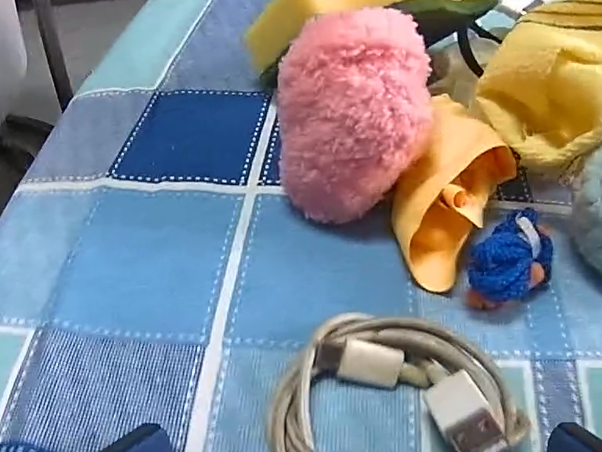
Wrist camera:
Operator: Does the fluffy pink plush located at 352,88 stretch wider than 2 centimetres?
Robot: Yes
